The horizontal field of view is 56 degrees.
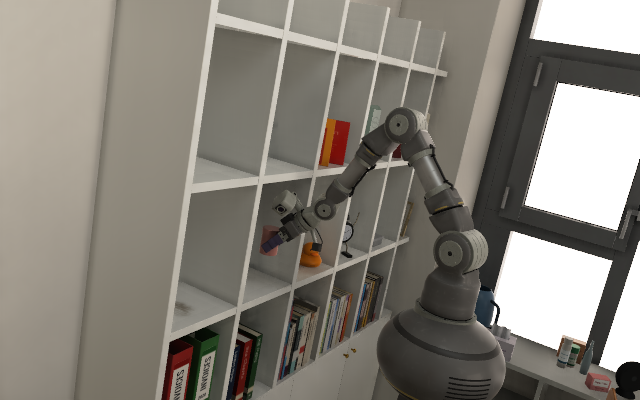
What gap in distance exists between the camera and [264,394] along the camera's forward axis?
6.695ft

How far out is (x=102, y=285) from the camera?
62.60 inches

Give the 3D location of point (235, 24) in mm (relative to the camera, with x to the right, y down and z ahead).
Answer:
(-198, -411, 1400)

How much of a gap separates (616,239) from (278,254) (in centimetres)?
171.4

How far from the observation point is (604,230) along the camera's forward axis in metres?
2.81

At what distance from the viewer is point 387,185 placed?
273.6 cm

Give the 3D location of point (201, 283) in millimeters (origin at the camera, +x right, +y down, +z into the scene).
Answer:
(-357, 252, 1803)

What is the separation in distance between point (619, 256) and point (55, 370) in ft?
8.03

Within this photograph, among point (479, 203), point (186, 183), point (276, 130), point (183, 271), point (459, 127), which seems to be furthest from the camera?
point (479, 203)

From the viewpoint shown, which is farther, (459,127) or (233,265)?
(459,127)

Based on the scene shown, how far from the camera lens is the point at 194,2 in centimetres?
133.6

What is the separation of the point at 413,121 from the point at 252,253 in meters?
0.79

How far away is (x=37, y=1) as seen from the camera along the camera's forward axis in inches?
50.73

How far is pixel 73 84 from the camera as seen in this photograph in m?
1.42

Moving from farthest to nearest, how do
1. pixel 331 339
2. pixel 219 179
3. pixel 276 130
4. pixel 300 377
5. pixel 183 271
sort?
pixel 331 339 > pixel 300 377 > pixel 276 130 > pixel 183 271 > pixel 219 179

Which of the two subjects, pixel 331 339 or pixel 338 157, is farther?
pixel 331 339

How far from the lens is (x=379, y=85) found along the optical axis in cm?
239.1

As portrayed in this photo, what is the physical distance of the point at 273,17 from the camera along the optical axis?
157.9 cm

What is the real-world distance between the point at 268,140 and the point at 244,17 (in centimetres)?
33.9

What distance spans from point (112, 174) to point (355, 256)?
115.6 cm

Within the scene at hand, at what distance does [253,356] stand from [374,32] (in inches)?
45.84

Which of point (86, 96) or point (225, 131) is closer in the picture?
point (86, 96)

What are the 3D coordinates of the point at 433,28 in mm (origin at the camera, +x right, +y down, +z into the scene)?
(516, -780, 2721)
